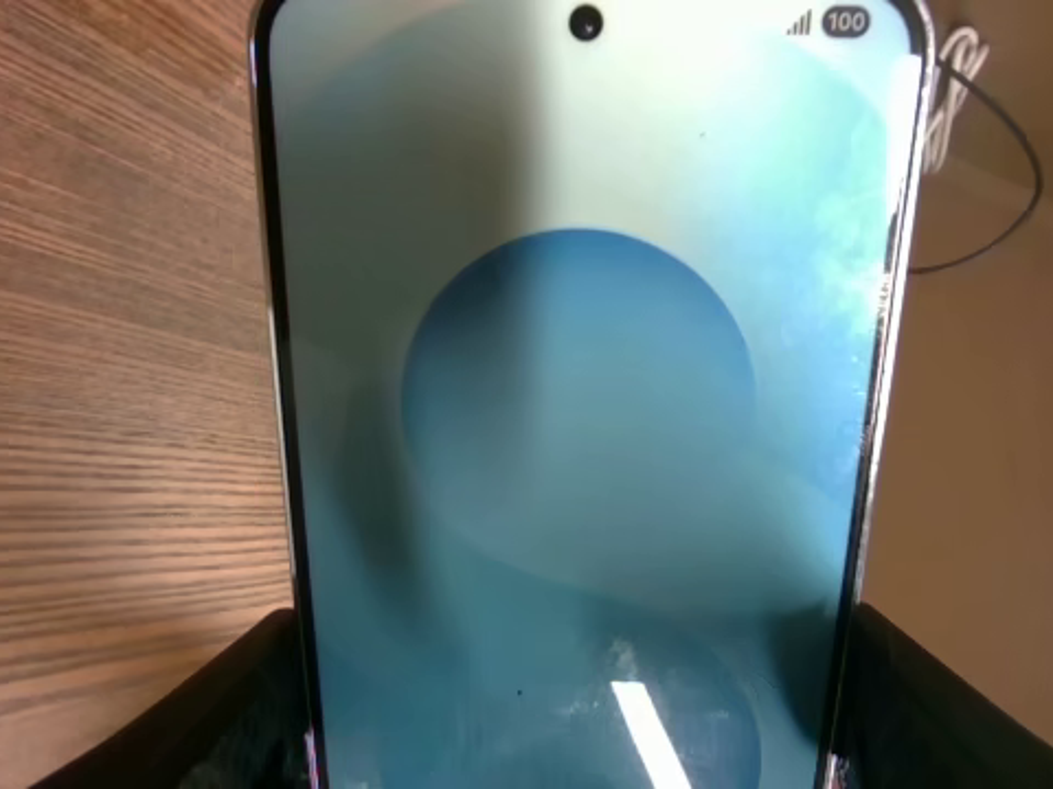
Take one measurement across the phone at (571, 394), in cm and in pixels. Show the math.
True size ≈ 6.8 cm
Endpoints: (279, 394), (885, 394)
Apparent size = 885 - 279 = 606 px
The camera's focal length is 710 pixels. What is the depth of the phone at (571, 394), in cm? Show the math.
Distance = focal length × true size / apparent size = 710 × 6.8 / 606 = 8.0 cm
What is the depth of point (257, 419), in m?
0.292
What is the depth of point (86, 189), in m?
0.196
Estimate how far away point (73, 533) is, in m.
0.258
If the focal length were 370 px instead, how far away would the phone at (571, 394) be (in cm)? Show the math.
Distance = focal length × true size / apparent size = 370 × 6.8 / 606 = 4.2 cm
